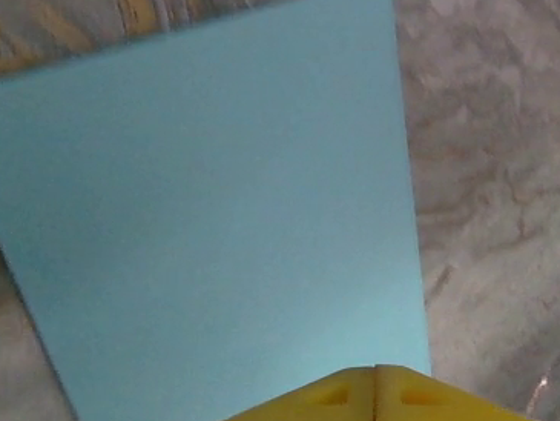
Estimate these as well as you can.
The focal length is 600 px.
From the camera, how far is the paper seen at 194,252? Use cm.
Approximately 12.8cm.

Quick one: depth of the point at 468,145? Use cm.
Approximately 18.0cm.

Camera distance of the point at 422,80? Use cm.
Approximately 15.9cm.

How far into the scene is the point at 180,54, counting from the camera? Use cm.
Approximately 11.4cm.

